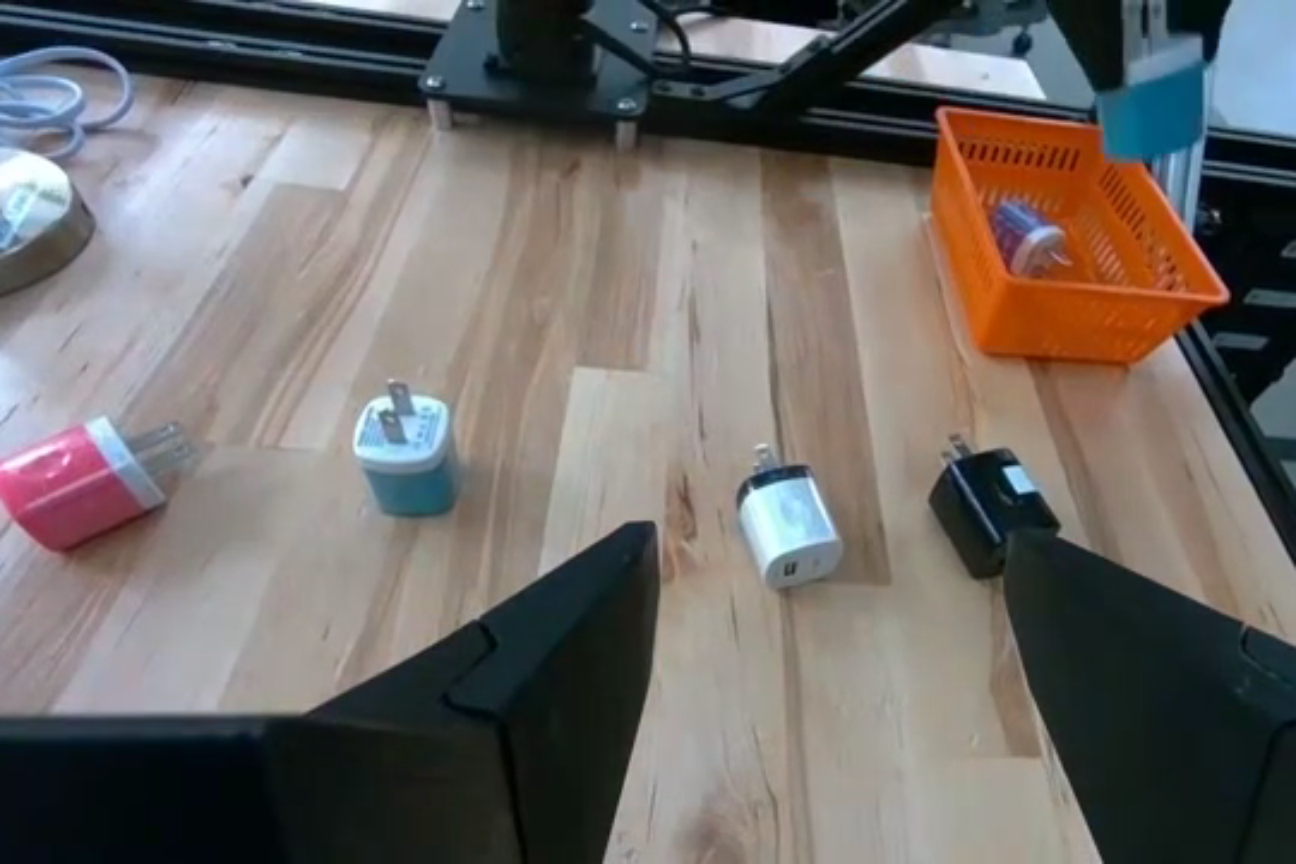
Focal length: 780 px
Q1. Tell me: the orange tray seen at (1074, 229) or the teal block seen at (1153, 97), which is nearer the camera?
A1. The teal block

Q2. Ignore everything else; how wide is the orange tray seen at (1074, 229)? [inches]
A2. 5.1 in

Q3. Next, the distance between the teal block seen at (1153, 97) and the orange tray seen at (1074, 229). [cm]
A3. 20.9 cm

